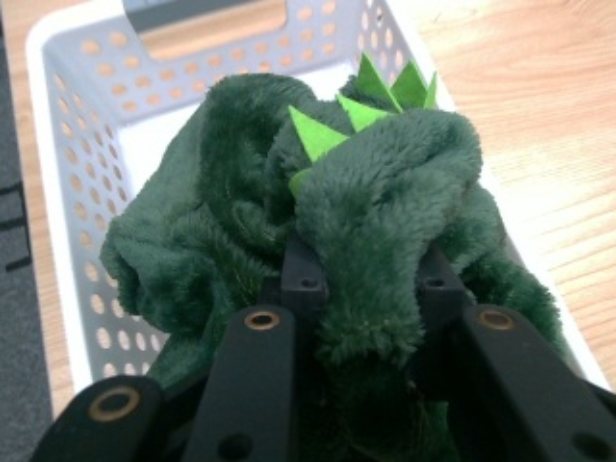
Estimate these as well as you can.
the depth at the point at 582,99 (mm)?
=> Around 265 mm
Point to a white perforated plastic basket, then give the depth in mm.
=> 68,183, 177 mm
